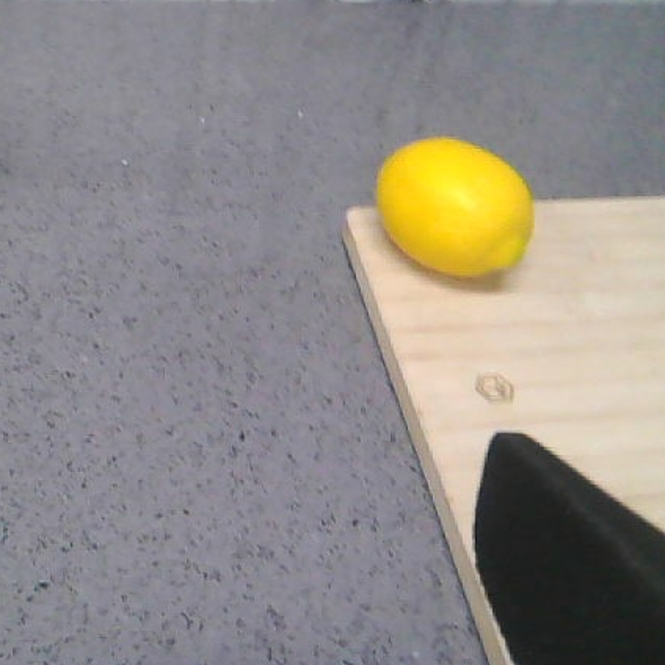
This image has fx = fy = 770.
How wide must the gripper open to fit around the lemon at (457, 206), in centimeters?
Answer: Probably around 7.6 cm.
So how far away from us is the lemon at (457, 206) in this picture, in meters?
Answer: Around 0.380 m.
